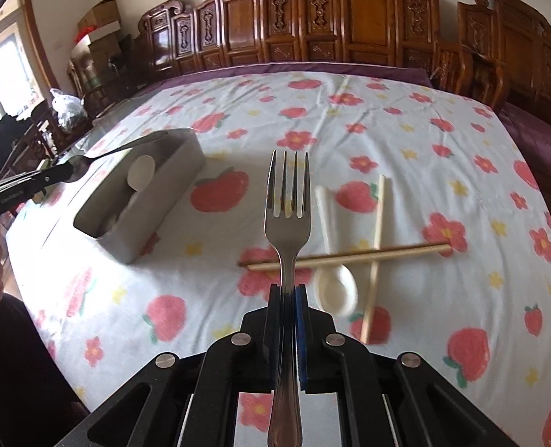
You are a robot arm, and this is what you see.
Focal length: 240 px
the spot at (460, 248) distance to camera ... 194 mm
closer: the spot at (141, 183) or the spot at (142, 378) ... the spot at (142, 378)
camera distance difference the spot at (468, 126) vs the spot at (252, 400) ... 182 mm
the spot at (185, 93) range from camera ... 650 mm
